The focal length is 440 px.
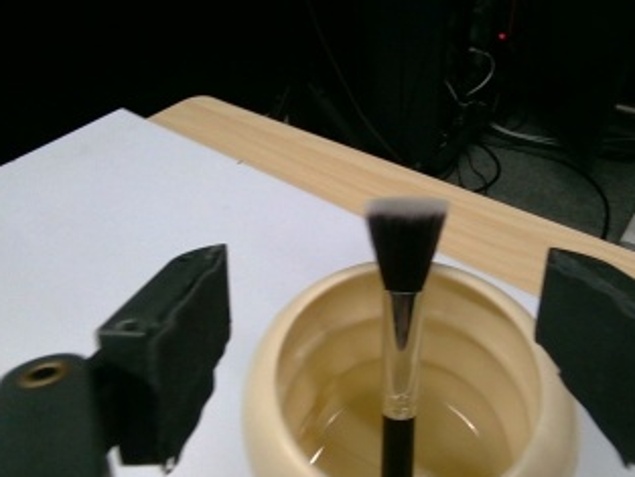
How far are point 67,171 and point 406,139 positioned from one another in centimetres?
114.8

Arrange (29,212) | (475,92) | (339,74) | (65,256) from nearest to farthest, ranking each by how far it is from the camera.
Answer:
(65,256) → (29,212) → (339,74) → (475,92)

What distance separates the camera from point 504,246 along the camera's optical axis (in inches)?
12.61

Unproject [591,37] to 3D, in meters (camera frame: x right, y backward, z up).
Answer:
(0.729, -1.129, 0.535)

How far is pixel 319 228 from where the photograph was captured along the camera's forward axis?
1.067 feet

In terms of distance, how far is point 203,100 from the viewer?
553 mm

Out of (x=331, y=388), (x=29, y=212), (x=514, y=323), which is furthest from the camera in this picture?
(x=29, y=212)

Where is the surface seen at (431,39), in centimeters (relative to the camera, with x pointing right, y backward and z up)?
(31.5, -120.3, 55.1)

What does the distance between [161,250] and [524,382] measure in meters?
0.262

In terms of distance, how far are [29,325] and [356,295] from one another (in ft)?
0.783

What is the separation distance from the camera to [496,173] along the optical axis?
1.492 metres

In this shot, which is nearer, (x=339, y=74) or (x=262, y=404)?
(x=262, y=404)

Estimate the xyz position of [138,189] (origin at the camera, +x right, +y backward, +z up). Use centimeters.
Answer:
(-15.4, -39.1, 4.2)

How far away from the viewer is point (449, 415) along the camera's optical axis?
207mm

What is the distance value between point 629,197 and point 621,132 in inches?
12.02

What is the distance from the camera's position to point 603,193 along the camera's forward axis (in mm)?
1349

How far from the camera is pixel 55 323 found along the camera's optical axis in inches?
11.45

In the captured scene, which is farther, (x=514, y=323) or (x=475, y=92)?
(x=475, y=92)

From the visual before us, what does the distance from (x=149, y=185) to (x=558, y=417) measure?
361 millimetres

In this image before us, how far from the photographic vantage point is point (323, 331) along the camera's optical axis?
174mm

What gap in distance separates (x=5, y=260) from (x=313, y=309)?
0.978ft

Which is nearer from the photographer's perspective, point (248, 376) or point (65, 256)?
point (248, 376)

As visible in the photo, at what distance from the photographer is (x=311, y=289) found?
0.156 m
